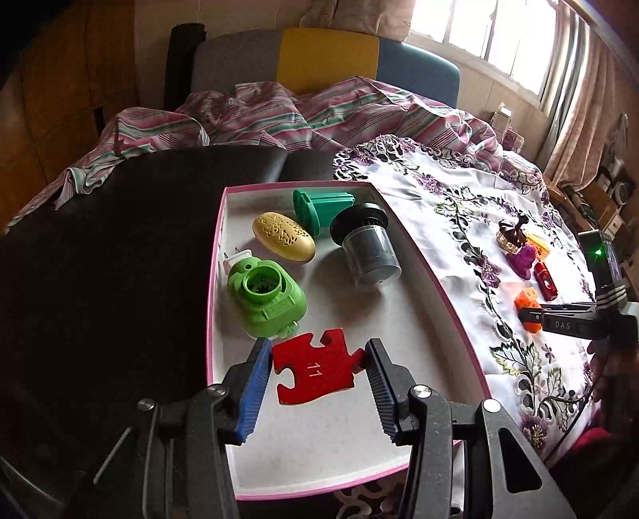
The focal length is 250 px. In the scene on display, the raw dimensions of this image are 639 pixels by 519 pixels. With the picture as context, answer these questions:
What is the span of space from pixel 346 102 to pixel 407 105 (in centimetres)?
18.2

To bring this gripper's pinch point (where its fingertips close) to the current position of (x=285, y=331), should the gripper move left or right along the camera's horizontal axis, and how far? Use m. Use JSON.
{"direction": "left", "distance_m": 0.022}

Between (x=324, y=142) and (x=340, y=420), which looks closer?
(x=340, y=420)

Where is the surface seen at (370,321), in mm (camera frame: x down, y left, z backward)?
(35, -45, -202)

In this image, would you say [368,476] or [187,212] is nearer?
[368,476]

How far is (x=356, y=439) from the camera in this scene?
140 millimetres

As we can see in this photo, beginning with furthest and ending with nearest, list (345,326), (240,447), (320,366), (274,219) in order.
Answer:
(274,219) → (345,326) → (240,447) → (320,366)

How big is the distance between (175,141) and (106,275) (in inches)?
17.61

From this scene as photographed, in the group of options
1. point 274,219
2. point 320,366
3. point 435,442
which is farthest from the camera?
point 274,219

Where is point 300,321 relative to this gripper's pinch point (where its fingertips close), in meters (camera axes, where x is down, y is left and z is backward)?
(-0.001, 0.014, -0.065)

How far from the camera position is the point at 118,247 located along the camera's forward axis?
0.24 meters

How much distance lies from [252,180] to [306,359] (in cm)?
31.7

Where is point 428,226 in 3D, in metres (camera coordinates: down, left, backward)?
(-0.073, -0.155, -0.313)

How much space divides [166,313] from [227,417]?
0.17 metres

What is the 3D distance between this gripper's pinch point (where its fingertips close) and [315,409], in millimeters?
59

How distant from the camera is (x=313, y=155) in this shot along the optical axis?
1.368 ft

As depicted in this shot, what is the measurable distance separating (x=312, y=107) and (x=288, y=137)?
0.573 feet

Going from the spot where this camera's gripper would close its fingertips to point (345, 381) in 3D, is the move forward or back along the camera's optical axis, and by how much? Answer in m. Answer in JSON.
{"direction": "back", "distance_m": 0.030}

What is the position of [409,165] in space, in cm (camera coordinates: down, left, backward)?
(-23.6, -19.0, -44.3)

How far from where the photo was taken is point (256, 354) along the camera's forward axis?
9.8 centimetres

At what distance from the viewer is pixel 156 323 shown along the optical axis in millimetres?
184

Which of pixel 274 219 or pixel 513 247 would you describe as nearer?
pixel 274 219

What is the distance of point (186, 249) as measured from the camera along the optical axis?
243 mm

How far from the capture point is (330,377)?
0.10 meters

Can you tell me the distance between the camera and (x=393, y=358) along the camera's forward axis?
0.18m

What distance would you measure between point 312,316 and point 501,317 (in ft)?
0.73

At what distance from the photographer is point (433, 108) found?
668mm
